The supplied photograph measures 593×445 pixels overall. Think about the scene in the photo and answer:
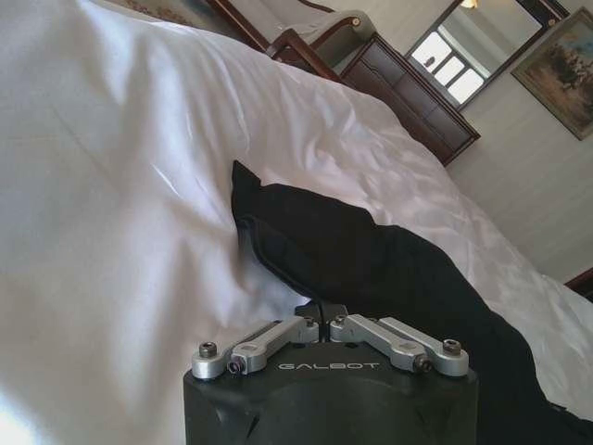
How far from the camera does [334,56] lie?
9.821 ft

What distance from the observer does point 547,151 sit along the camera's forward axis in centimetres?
301.9

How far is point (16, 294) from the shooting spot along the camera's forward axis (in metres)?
0.127

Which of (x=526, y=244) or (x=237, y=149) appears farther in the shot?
(x=526, y=244)

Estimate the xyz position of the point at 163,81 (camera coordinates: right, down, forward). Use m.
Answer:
(-0.087, -0.095, 0.235)

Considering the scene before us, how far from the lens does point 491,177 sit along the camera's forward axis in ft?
10.529

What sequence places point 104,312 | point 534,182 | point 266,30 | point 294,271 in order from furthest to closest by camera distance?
point 534,182 > point 266,30 > point 294,271 > point 104,312

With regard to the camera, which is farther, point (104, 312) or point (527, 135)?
point (527, 135)

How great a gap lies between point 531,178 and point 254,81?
3.446 meters

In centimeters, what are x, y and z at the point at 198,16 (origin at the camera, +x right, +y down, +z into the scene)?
(-80.5, -171.2, 292.7)

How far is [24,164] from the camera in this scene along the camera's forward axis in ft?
0.474

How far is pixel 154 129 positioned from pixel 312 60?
1.548 metres

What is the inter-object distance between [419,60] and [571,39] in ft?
3.604

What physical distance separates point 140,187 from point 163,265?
46 mm

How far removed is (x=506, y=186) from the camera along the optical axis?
10.466ft

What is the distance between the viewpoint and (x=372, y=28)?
2.778 meters

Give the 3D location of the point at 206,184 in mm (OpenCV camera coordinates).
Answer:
(-61, -29, 240)

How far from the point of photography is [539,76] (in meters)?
2.891

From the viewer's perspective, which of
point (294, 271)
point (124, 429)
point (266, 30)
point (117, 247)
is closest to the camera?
point (124, 429)

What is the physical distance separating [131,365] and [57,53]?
0.498ft

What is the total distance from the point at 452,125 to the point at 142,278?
118.68 inches

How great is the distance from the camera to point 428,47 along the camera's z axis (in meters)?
3.066

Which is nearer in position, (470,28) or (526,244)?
(470,28)
